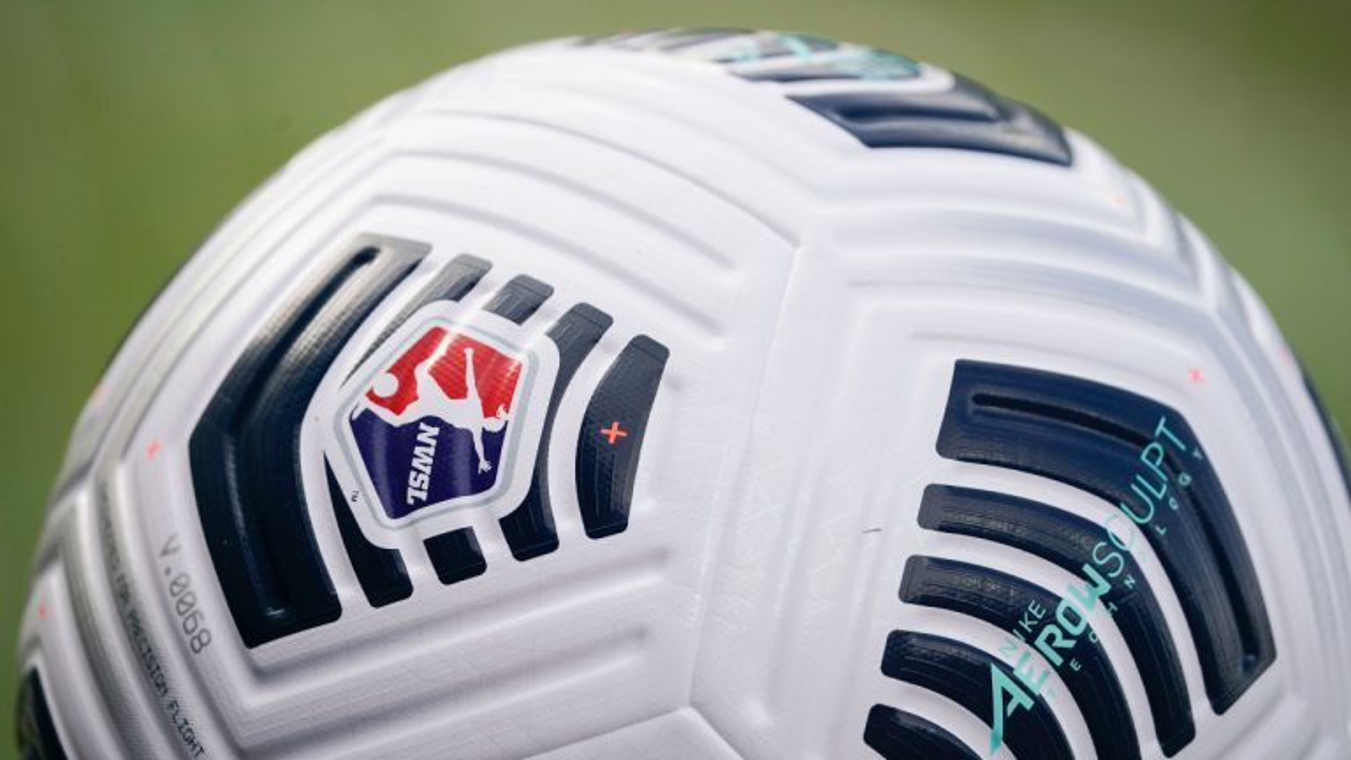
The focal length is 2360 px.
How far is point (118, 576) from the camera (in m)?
0.375
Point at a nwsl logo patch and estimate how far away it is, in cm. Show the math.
Position in the image: (442, 417)
Opposite edges: (352, 502), (530, 336)
Span in pixels = sqrt((530 - 352)**2 + (502 - 336)**2) = 243 px
True span ~ 3.7 cm
Depth = focal length * true span / span in pixels = 2360 * 3.7 / 243 = 35.9 cm
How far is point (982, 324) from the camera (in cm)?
36.6
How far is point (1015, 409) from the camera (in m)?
0.362
